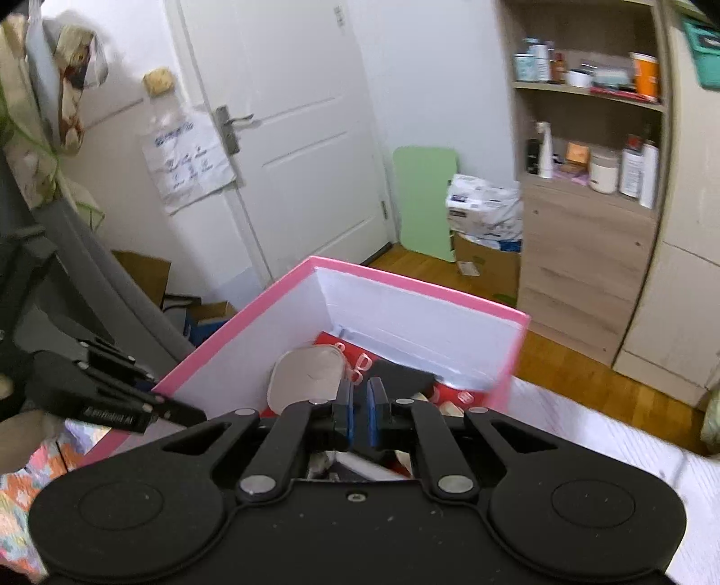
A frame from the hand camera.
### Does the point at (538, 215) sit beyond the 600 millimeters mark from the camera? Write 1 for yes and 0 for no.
1

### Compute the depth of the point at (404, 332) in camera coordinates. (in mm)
297 millimeters

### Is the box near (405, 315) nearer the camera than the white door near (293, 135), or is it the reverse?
the box

